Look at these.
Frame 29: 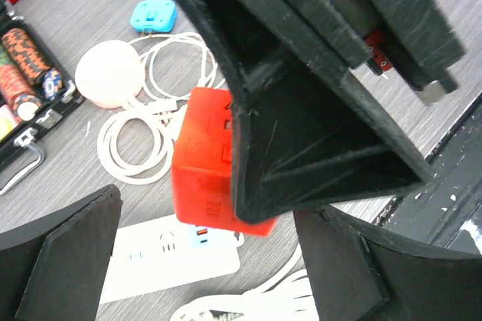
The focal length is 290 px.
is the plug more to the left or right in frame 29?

left

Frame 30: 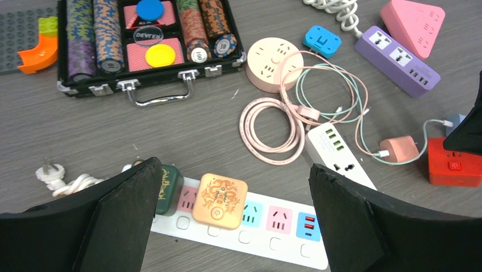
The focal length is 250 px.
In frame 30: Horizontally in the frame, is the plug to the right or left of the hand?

right

